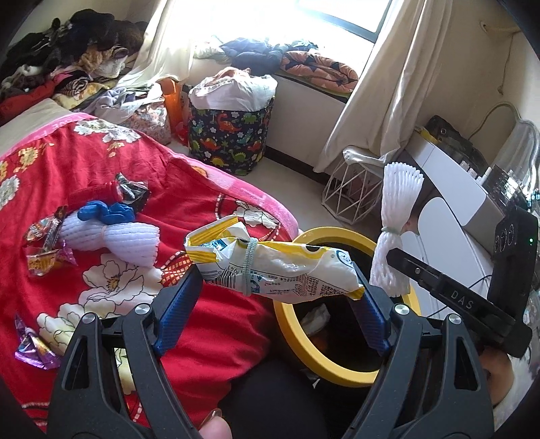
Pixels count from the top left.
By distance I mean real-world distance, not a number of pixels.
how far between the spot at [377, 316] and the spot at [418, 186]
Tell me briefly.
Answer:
Around 174mm.
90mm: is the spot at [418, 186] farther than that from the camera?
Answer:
Yep.
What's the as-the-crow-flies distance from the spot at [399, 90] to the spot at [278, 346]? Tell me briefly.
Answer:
1233mm or so.
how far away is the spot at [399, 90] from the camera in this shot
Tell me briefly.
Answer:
Looks like 809mm.
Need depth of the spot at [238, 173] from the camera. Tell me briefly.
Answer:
Looks like 1302mm.
